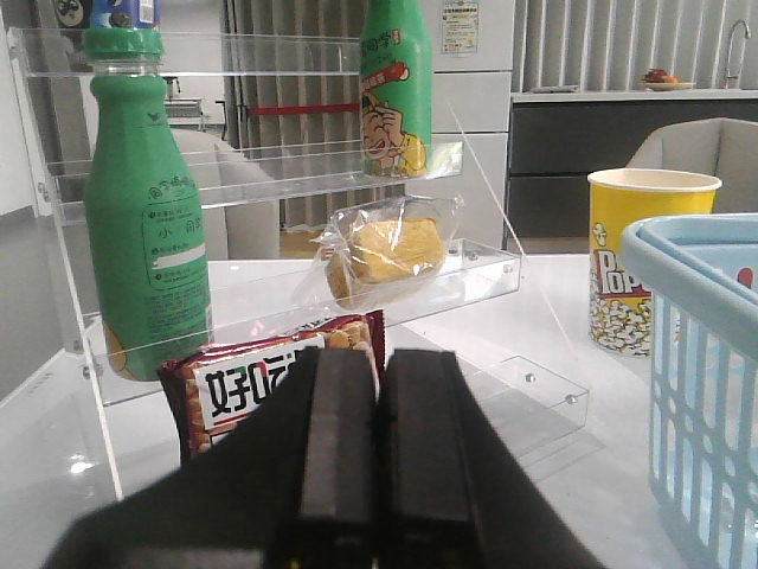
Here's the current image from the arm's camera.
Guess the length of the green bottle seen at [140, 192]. ~187 millimetres
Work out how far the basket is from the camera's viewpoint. ~287 millimetres
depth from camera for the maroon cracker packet ~328 millimetres
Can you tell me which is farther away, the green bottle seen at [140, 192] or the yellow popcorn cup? The yellow popcorn cup
